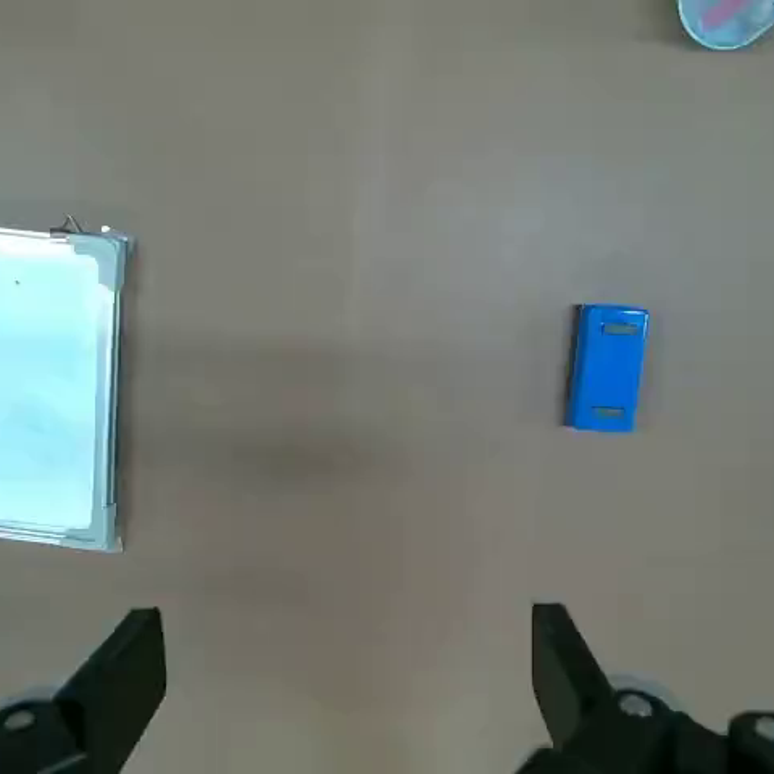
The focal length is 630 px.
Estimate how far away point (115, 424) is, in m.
0.584
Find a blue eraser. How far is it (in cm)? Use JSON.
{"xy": [613, 331], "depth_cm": 52.7}
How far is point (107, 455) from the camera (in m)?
0.581
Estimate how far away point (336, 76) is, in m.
0.536
